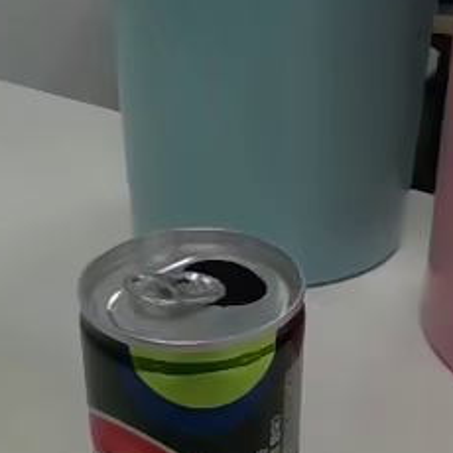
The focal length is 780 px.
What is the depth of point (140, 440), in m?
0.174
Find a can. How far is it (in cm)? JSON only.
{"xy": [194, 373], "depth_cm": 16.1}
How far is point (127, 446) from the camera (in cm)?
17.9
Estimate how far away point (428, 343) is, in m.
0.333
